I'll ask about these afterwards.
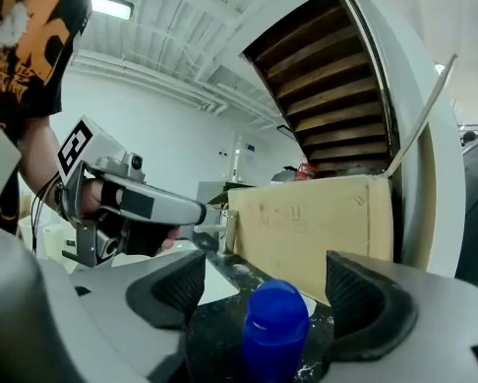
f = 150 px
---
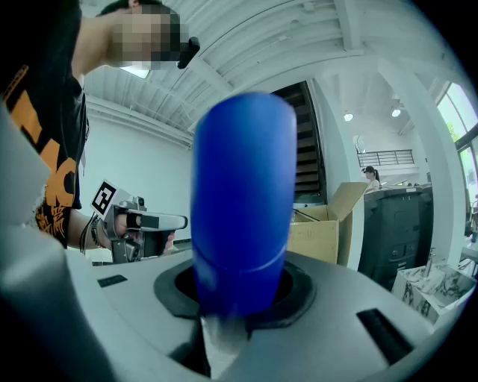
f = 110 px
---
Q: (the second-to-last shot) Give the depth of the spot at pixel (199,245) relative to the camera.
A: Approximately 0.6 m
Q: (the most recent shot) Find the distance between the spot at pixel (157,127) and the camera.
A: Approximately 1.7 m
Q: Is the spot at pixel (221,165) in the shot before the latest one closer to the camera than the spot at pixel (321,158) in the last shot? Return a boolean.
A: False
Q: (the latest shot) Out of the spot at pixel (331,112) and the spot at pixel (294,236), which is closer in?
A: The spot at pixel (294,236)
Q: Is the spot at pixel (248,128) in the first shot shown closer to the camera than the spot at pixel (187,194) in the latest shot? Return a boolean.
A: False
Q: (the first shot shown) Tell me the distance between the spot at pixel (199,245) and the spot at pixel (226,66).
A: Approximately 2.1 m
